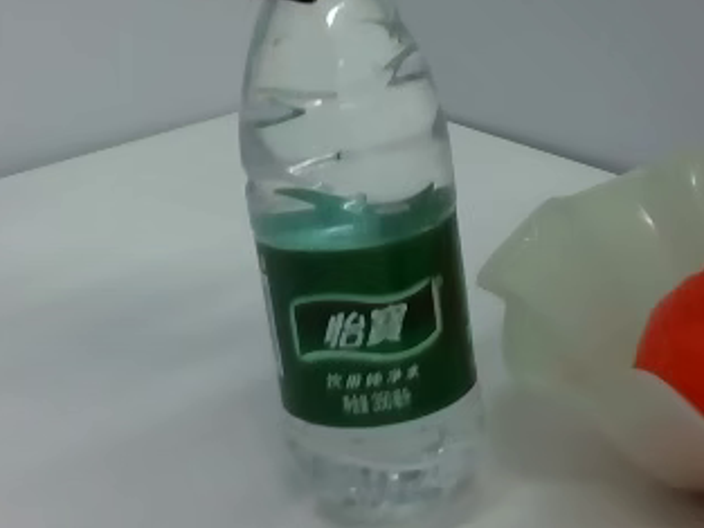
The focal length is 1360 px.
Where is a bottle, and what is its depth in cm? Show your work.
Location: (345, 126)
Edges: (250, 215), (453, 189)
Apparent size = sqrt((453 - 250)^2 + (215 - 189)^2) = 205 px
Physical size ≈ 5.8 cm
Depth = focal length * physical size / apparent size = 1360 * 5.8 / 205 = 38.5 cm
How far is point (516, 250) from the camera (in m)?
0.454
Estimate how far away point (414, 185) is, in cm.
37.1
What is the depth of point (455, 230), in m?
0.389
